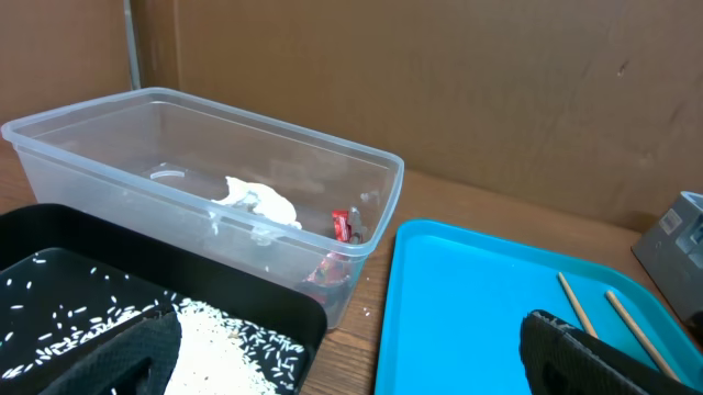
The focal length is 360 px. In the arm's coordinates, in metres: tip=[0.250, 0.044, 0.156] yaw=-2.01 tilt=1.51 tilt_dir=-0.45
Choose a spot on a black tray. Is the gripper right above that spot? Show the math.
Black tray: at (52, 234)
Where the gripper would land: below the picture
Offset right in the picture ≈ -0.231 m
Offset up in the picture ≈ 0.180 m
Picture right, in the arm's axes = (cos(yaw), sin(yaw)) = (cos(-2.01), sin(-2.01)) = (-0.425, -0.905)
Picture up, in the arm's axes = (-sin(yaw), cos(yaw)) = (0.905, -0.425)
Move = offset right × picture right + offset up × picture up = -0.231 × (-0.425, -0.905) + 0.180 × (0.905, -0.425) = (0.261, 0.133) m
Target = tip + move = (0.250, 0.044) + (0.261, 0.133) = (0.511, 0.177) m
Length of the move = √(0.261² + 0.133²) = 0.293 m
Lined up (within 0.02 m)? 0.293 ≥ 0.02, so no
